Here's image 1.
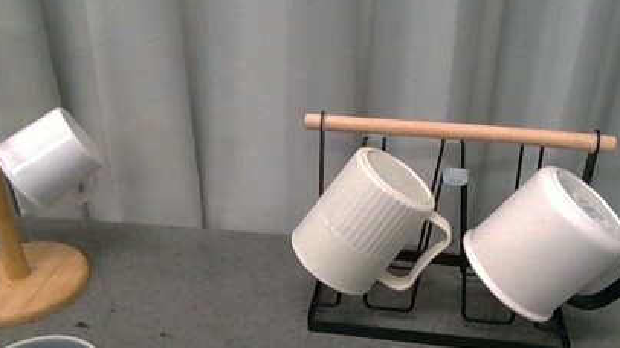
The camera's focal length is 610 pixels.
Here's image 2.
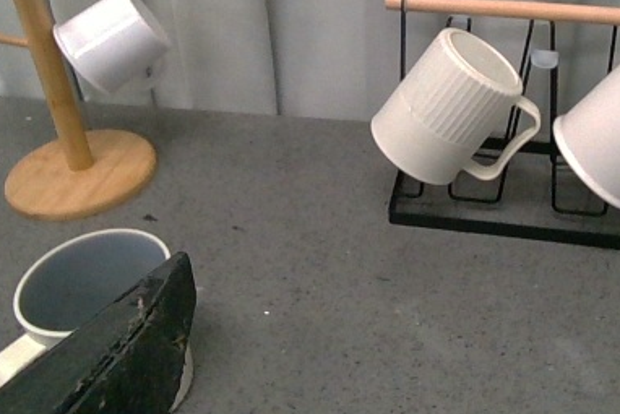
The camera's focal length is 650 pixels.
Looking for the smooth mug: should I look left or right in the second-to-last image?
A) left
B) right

B

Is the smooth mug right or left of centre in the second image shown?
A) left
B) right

A

